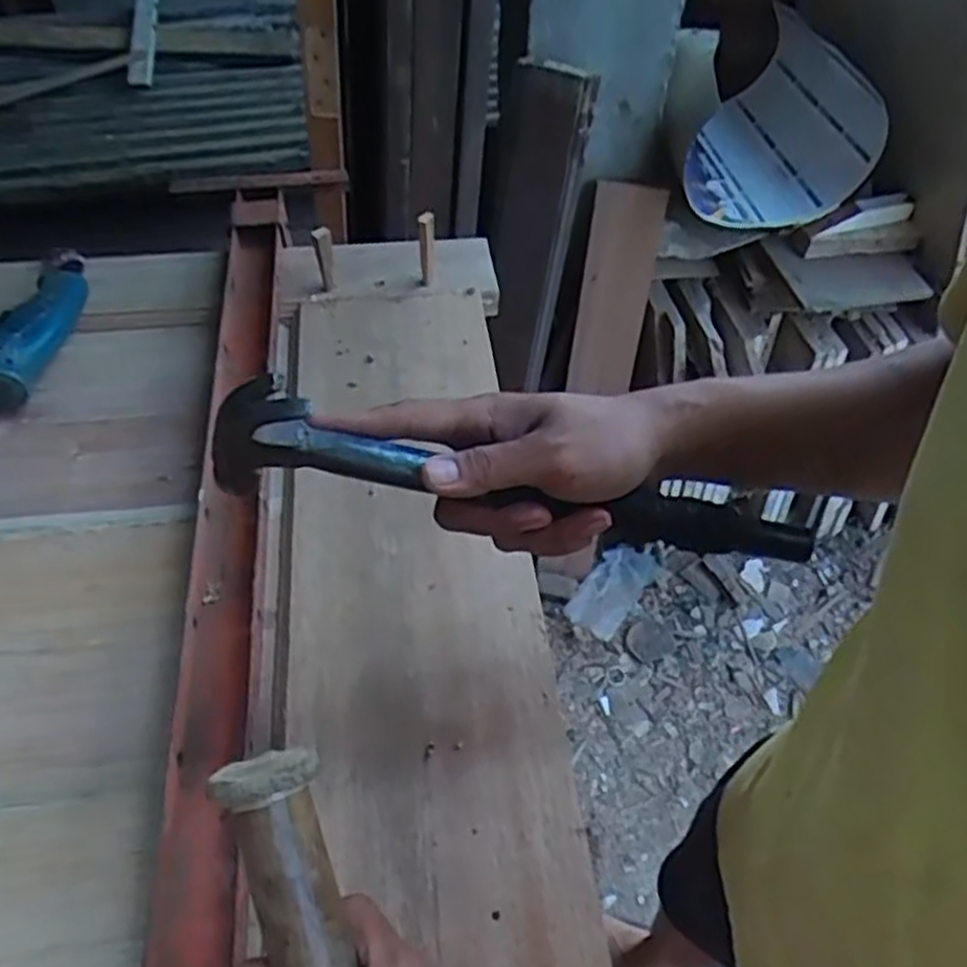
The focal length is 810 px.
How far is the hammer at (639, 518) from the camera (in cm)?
43.0
